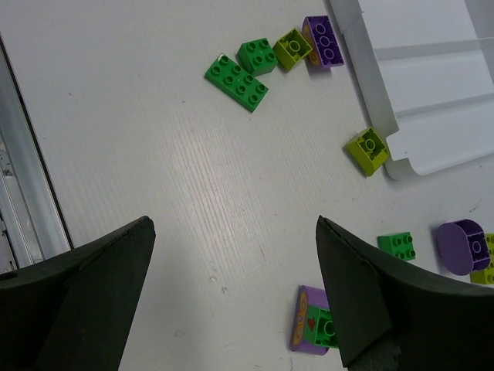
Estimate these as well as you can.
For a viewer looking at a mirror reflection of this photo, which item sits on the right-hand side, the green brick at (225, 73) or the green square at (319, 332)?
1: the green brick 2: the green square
1
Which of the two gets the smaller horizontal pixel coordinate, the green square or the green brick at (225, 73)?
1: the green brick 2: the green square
1
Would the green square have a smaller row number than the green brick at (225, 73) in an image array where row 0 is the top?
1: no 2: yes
1
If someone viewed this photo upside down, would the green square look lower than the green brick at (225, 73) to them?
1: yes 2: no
2
